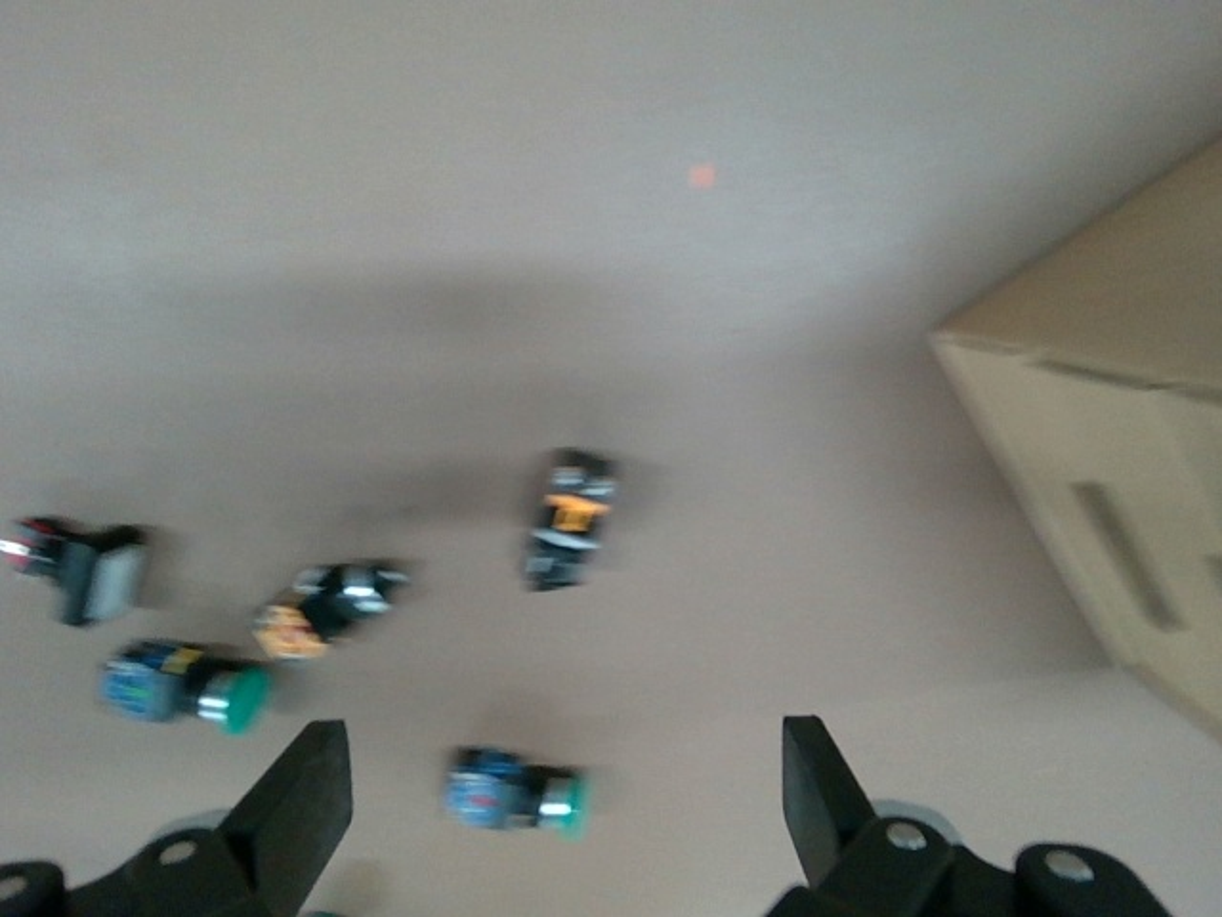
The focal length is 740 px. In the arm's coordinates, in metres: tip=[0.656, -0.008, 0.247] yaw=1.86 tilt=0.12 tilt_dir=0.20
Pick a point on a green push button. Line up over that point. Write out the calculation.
Green push button: pixel (516, 793)
Spot straight below the gripper: (594, 478)
Offset right in the picture ~ -0.049 m
Offset up in the picture ~ -0.190 m
Picture right, in the arm's axes = (cos(yaw), sin(yaw)) = (cos(1.86), sin(1.86)) = (-0.285, 0.958)
Picture up, in the arm's axes = (-sin(yaw), cos(yaw)) = (-0.958, -0.285)
Move = offset right * picture right + offset up * picture up = -0.049 * (-0.285, 0.958) + (-0.190) * (-0.958, -0.285) = (0.196, 0.007) m
Goal = tip + move = (0.656, -0.008) + (0.196, 0.007) = (0.852, -0.001) m
Distance to move = sqrt(0.196**2 + 0.007**2) = 0.196 m
Lined up already (within 0.02 m)? 0.196 >= 0.02, so no
